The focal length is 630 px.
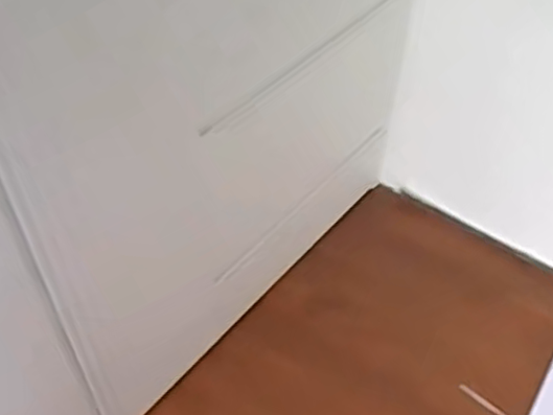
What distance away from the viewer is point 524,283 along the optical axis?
1.888 meters

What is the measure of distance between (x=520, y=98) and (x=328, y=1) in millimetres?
670

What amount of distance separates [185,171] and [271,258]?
517 millimetres

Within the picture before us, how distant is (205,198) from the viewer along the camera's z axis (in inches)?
55.92

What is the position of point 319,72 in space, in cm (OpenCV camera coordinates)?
(10.0, -31.9, 152.9)

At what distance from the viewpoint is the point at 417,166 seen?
199.8 cm

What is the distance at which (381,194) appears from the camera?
81.75 inches

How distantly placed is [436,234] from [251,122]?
86.4 cm

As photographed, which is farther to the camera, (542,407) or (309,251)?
(309,251)

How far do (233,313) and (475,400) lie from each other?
669 mm

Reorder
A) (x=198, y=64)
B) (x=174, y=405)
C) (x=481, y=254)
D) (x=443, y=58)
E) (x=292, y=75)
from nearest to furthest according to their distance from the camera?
(x=198, y=64), (x=292, y=75), (x=174, y=405), (x=443, y=58), (x=481, y=254)

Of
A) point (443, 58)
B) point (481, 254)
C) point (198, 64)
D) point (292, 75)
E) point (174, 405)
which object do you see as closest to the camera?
point (198, 64)

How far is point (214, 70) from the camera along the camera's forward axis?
117.7 cm

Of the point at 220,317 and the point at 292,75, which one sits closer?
the point at 292,75

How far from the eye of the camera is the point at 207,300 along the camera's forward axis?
1.594m

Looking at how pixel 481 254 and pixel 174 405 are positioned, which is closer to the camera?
pixel 174 405

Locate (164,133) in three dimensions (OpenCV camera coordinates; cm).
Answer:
(-21.5, -14.0, 120.9)

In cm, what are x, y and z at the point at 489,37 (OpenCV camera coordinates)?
(55.3, -44.1, 168.6)

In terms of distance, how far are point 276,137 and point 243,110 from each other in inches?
7.96

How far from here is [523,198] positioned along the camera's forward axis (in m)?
1.895

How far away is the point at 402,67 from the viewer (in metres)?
1.820

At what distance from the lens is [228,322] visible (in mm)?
1708

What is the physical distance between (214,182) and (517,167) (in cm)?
95.5
